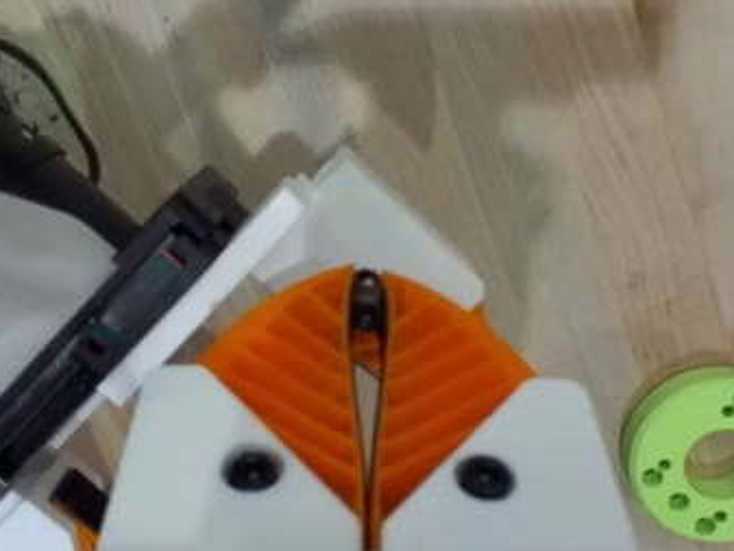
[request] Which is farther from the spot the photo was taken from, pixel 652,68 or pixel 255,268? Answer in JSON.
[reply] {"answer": "pixel 652,68"}
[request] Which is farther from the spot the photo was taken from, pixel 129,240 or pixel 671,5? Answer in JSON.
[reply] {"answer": "pixel 671,5"}
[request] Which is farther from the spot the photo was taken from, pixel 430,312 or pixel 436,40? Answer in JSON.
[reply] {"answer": "pixel 436,40"}
